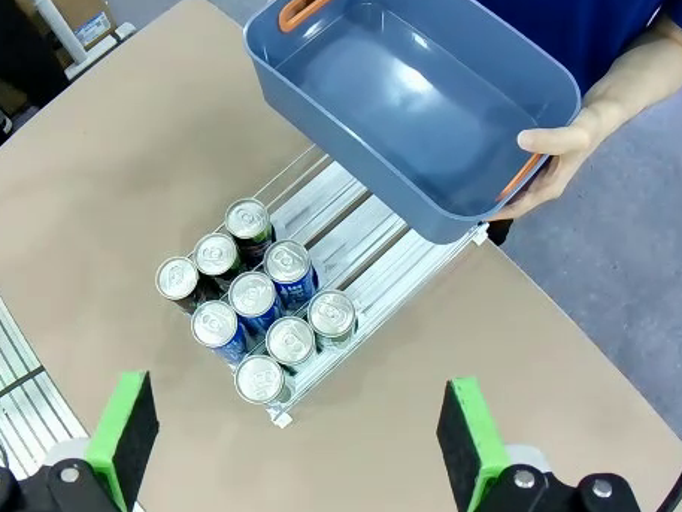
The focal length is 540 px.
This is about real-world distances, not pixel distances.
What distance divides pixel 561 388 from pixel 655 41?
456 millimetres

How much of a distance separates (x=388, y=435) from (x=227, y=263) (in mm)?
298

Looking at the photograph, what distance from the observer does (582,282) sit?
1.573m

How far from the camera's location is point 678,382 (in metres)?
1.466

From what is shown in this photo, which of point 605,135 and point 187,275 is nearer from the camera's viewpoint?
point 605,135

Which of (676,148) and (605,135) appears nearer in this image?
(605,135)

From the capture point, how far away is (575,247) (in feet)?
5.272

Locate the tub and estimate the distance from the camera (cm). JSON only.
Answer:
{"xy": [409, 91], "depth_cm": 55.3}

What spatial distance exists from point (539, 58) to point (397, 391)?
0.436 m

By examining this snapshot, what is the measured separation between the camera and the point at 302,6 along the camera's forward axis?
0.505m

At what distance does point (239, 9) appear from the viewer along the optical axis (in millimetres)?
1958

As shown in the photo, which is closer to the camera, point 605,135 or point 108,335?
point 605,135

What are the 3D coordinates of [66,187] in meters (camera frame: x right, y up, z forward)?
(-0.439, 0.109, 0.778)

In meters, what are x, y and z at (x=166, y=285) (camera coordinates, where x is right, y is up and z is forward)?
(-0.201, -0.035, 0.596)

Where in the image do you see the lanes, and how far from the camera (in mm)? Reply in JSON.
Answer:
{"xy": [357, 218], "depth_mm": 746}

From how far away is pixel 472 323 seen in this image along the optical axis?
70.3cm

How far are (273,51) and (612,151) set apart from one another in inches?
61.27

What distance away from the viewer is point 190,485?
25.34 inches

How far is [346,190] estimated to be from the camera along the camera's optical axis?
75.8 cm
